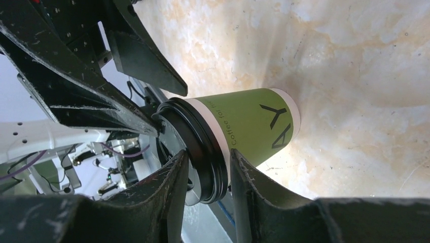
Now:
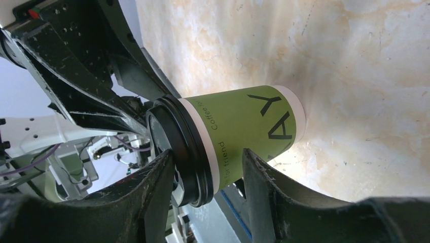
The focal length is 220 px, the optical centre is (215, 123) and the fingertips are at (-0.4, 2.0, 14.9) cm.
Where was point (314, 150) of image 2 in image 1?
[304, 156]
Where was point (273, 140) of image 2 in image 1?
[273, 149]
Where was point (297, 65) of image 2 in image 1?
[290, 83]
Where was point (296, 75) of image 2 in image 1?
[289, 91]
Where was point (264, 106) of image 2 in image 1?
[273, 119]
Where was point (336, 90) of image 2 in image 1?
[323, 106]
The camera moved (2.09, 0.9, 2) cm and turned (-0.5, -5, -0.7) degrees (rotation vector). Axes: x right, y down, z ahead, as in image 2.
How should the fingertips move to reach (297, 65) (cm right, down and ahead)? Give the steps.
Match in image 1: (290, 83)
Lens distortion: small, but the point shifts too little to triangulate reliably
Depth ≈ 18.2 cm
Right of the camera = (x - centre x) * depth / focal length = (297 - 215) * 18.2 / 220 = 6.8 cm
Down from the camera = (y - centre y) * depth / focal length = (65 - 123) * 18.2 / 220 = -4.8 cm
From the fingertips = (right, down, depth) - fingertips = (6.8, -4.8, 18.2) - (-0.4, 2.0, 14.9) = (7.2, -6.8, 3.3) cm
Between the fingers? no
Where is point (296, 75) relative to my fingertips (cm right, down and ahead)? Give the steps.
Match in image 1: (289, 91)
Lens distortion: small, but the point shifts too little to triangulate reliably
Depth ≈ 18.6 cm
Right of the camera = (x - centre x) * depth / focal length = (296 - 215) * 18.6 / 220 = 6.8 cm
Down from the camera = (y - centre y) * depth / focal length = (75 - 123) * 18.6 / 220 = -4.1 cm
From the fingertips = (right, down, depth) - fingertips = (6.8, -4.1, 18.6) - (-0.4, 2.0, 14.9) = (7.2, -6.1, 3.7) cm
Between the fingers? no
